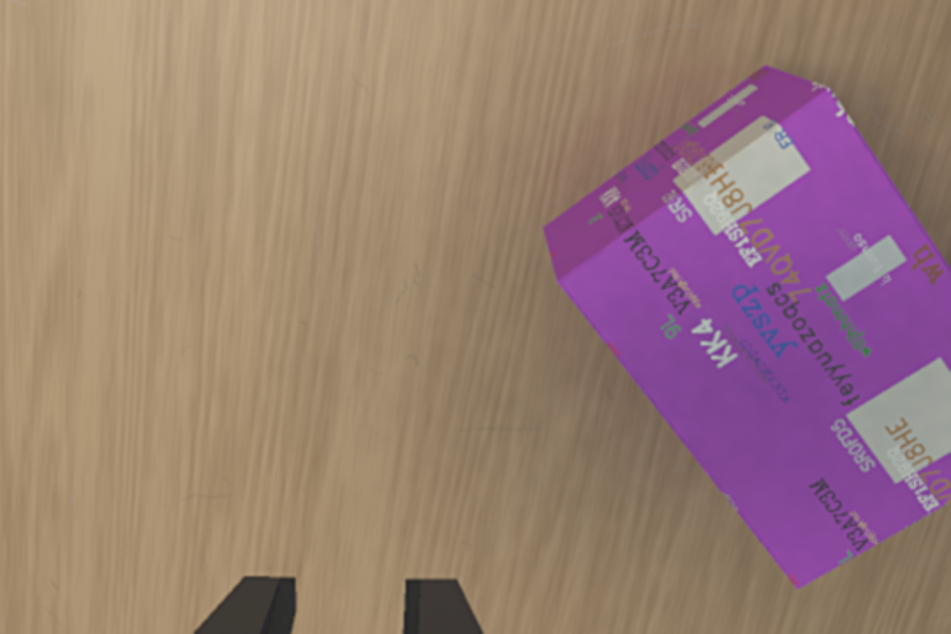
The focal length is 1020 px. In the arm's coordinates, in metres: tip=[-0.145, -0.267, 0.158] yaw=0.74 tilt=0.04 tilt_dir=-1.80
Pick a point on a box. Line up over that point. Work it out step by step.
Box: pixel (777, 317)
Going straight down, the gripper lands at: (421, 224)
Offset right in the picture ≈ 0.087 m
Offset up in the picture ≈ -0.008 m
Picture right, in the arm's axes = (cos(yaw), sin(yaw)) = (cos(0.74), sin(0.74)) = (0.738, 0.674)
Picture up, in the arm's axes = (-sin(yaw), cos(yaw)) = (-0.674, 0.738)
Move = offset right · picture right + offset up · picture up = 0.087 · (0.738, 0.674) + (-0.008) · (-0.674, 0.738) = (0.070, 0.053) m
Goal = tip + move = (-0.145, -0.267) + (0.070, 0.053) = (-0.075, -0.214) m
Distance to move = √(0.070² + 0.053²) = 0.088 m
Already lined up (within 0.02 m)? 0.088 ≥ 0.02, so no
